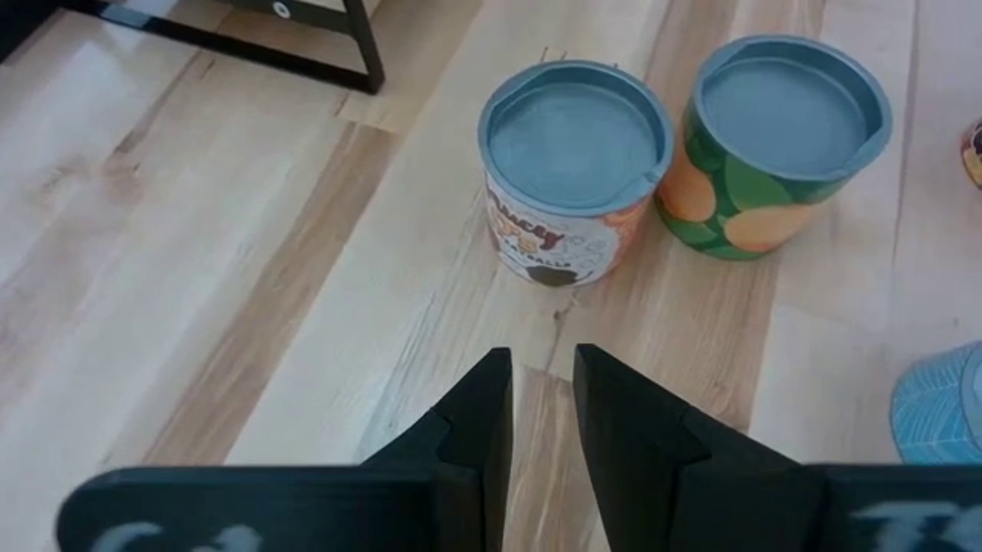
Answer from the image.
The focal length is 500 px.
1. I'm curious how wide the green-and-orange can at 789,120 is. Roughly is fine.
About 6 centimetres, judging by the image.
